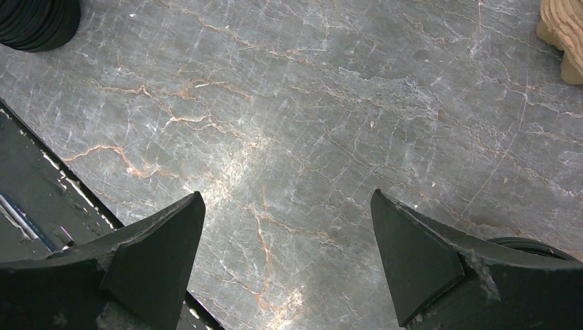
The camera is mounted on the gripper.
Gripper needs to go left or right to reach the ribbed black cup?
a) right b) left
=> b) left
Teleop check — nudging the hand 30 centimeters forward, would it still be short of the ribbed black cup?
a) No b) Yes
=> a) No
